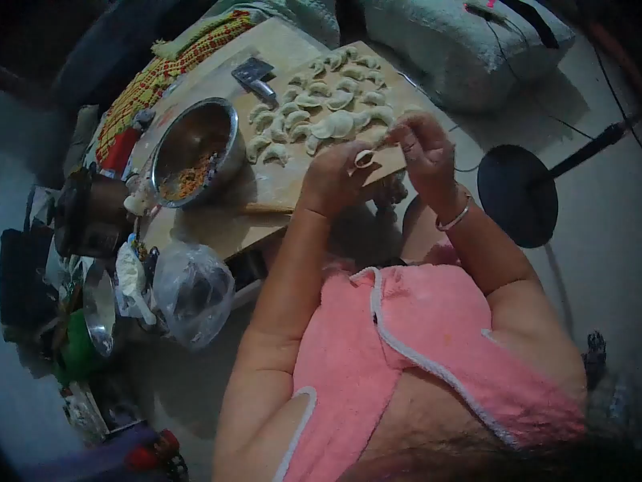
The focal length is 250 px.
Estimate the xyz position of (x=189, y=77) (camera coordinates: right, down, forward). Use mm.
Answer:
(-517, -655, 720)

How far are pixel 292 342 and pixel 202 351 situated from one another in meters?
0.360

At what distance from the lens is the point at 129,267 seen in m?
0.555

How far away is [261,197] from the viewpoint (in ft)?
1.578

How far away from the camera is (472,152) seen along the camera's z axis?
2.786ft

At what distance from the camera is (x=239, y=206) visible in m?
0.492

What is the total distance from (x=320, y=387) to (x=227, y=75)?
0.870m

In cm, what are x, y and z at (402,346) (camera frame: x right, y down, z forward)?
(7.0, 8.9, 18.9)

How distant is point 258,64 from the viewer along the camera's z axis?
0.575 m

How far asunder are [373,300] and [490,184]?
0.847 meters

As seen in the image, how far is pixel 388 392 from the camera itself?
17.6 cm

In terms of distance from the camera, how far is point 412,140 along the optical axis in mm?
243

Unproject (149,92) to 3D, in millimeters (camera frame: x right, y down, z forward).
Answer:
(-878, -770, 866)

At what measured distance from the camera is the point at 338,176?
1.016 feet

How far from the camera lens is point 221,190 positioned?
1.604 ft

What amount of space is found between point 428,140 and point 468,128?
2.828 feet

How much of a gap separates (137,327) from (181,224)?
354mm
